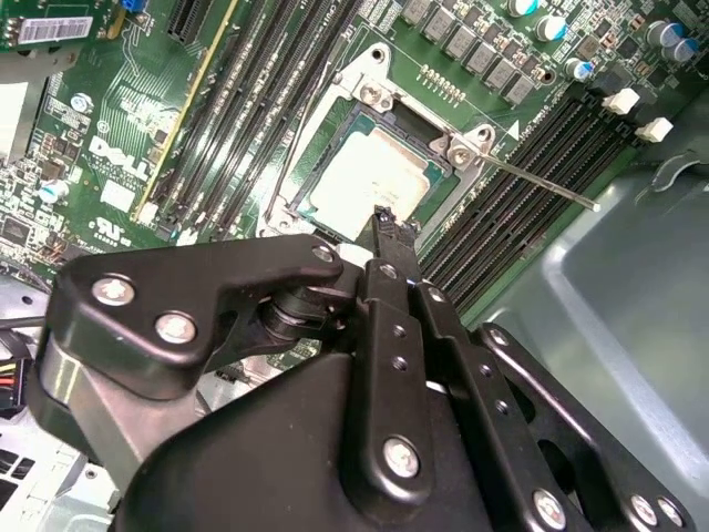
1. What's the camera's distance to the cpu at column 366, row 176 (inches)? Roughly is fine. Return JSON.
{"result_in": 7}
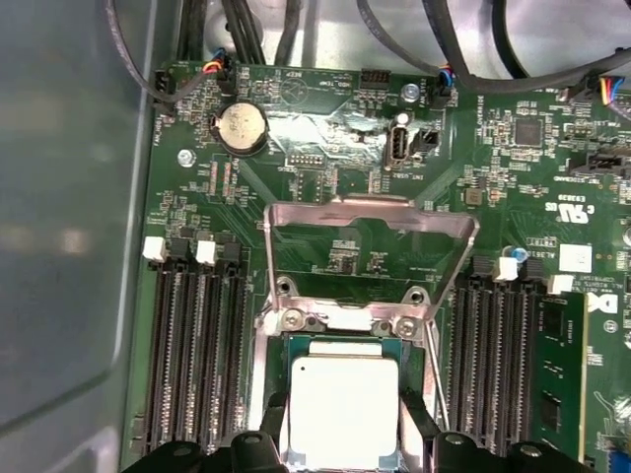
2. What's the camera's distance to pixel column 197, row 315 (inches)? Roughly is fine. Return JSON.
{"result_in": 6}
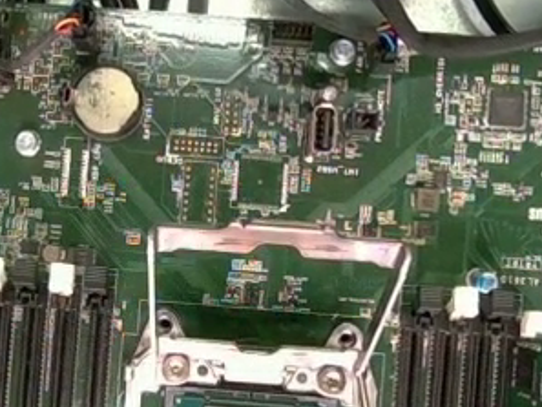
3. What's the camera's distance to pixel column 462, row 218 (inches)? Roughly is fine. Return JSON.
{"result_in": 9}
